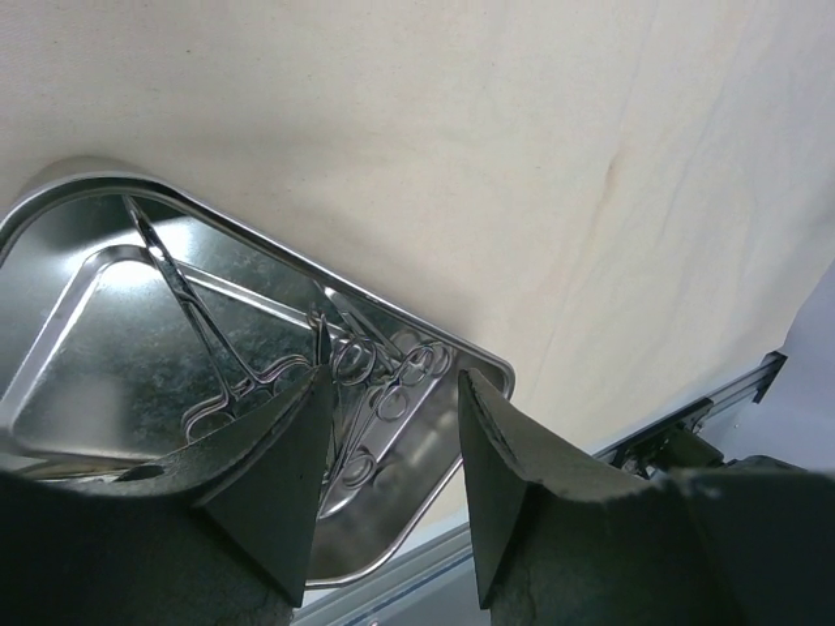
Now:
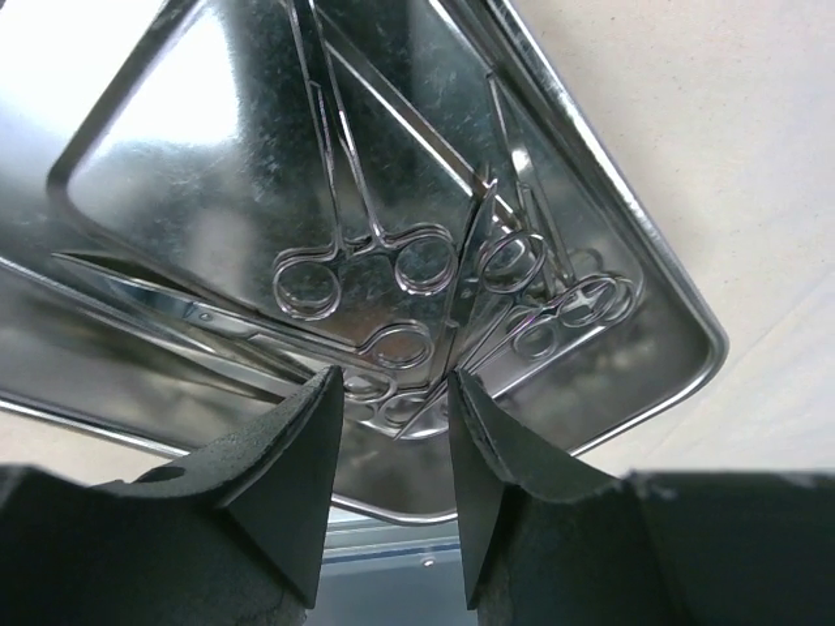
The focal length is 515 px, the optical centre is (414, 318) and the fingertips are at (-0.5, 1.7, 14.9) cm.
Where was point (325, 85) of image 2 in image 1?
[190, 299]
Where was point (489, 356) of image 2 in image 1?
[365, 429]
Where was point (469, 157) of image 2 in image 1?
[300, 307]
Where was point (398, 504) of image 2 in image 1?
[337, 569]
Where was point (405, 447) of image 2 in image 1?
[326, 524]
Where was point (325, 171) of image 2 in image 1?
[205, 350]
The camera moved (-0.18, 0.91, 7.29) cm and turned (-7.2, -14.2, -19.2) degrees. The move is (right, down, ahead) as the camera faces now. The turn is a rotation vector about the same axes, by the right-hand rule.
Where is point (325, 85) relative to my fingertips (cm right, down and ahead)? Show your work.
In image 1: (190, 299)
Lens distortion: small
Corrected for the turn = (190, 299) rotated by (7.2, 14.2, 19.2) degrees = (353, 189)
Shift in y = 189 - 85 = 104 px
Pixels from centre = 189 - 318 = -129 px
Depth = (focal length × move down - pixels from centre × move ahead) / shift = (515 × 0.91 - (-129) × 7.29) / 104 = (468.65 - (-940.41)) / 104 = 1409.06 / 104 = 13.5 cm
Right of the camera = (x - centre x) × depth / focal length = (325 - 414) × 13.5 / 515 = -2.3 cm
Down from the camera = (y - centre y) × depth / focal length = (85 - 318) × 13.5 / 515 = -6.1 cm
Offset = (right, down, depth) - fingertips = (-2.3, -6.1, 13.5) - (-0.5, 1.7, 14.9) = (-1.8, -7.8, -1.4) cm
Between the fingers? no
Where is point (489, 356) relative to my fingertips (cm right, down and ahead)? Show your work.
In image 1: (365, 429)
Lens distortion: small
Corrected for the turn = (365, 429) rotated by (7.2, 14.2, 19.2) degrees = (468, 363)
Shift in x = 468 - 489 = -21 px
Pixels from centre = 468 - 414 = 54 px
Depth = (focal length × move right - pixels from centre × move ahead) / shift = (515 × (-0.18) - 54 × 7.29) / (-21) = (-92.7 - 393.66) / (-21) = -486.36 / (-21) = 23.2 cm
Right of the camera = (x - centre x) × depth / focal length = (489 - 414) × 23.2 / 515 = 3.4 cm
Down from the camera = (y - centre y) × depth / focal length = (356 - 318) × 23.2 / 515 = 1.7 cm
Offset = (right, down, depth) - fingertips = (3.4, 1.7, 23.2) - (-0.5, 1.7, 14.9) = (3.9, 0.0, 8.3) cm
Between the fingers? no
